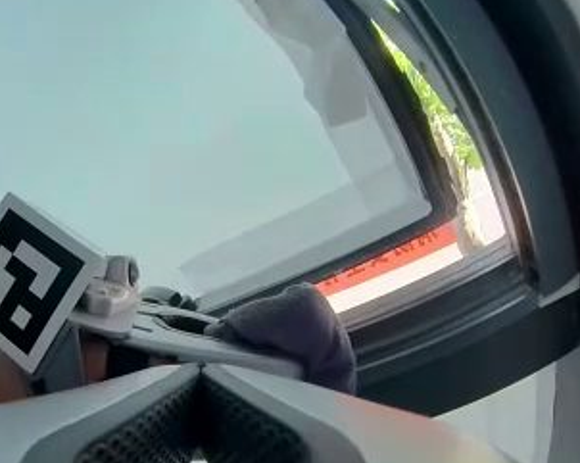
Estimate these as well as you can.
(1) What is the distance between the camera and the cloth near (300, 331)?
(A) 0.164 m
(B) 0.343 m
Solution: (A) 0.164 m
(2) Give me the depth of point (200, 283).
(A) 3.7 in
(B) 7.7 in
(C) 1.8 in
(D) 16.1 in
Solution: (D) 16.1 in
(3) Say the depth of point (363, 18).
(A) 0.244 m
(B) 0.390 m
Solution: (A) 0.244 m
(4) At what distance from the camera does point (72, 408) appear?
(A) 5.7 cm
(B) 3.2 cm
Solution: (A) 5.7 cm
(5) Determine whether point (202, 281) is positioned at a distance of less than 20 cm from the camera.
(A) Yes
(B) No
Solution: (B) No
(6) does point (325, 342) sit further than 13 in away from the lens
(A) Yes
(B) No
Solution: (B) No
